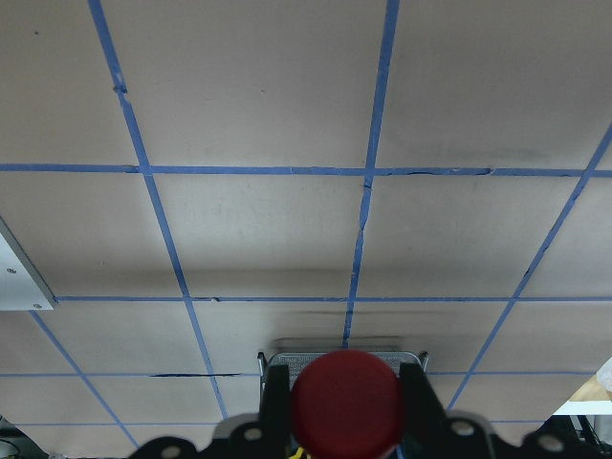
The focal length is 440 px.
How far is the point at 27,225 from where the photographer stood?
528 mm

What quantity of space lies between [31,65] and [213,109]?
16.0cm

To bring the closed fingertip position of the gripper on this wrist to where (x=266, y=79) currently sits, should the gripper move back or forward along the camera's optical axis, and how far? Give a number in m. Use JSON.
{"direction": "forward", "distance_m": 0.239}

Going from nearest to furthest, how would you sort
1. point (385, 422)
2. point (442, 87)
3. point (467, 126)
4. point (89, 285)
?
point (385, 422), point (442, 87), point (467, 126), point (89, 285)

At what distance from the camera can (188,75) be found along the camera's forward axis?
39.5cm

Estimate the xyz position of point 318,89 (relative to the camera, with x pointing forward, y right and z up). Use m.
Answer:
(0.406, 0.009, 0.130)

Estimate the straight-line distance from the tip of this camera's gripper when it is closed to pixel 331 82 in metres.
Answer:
0.31

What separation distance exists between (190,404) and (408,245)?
0.61 m

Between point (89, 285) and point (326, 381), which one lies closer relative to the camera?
point (326, 381)

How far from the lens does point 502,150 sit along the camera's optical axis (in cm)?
45.6

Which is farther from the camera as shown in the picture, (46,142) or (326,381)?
(46,142)

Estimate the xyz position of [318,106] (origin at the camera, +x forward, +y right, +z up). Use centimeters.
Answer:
(41.9, 1.0, 11.8)

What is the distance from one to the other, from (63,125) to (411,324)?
1.768ft

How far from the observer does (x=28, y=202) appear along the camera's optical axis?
502mm

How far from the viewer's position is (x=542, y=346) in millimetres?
746

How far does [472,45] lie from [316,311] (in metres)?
0.42

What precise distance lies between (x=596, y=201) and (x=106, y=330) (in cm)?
70.2

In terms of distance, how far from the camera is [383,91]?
0.41m

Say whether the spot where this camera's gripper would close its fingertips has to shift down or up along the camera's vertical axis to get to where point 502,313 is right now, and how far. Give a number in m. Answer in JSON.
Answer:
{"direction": "down", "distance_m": 0.067}

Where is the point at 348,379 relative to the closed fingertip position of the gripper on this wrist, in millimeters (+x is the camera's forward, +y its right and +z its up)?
(-21, 0, 11)

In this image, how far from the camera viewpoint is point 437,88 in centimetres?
40.6

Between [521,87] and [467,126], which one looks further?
[467,126]

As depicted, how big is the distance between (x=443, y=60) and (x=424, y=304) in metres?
0.38

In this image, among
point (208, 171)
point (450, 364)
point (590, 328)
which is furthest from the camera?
point (450, 364)

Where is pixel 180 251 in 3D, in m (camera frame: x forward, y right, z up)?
(0.566, -0.164, -0.026)

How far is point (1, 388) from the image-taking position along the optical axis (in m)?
0.85

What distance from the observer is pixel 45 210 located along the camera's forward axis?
0.51 m
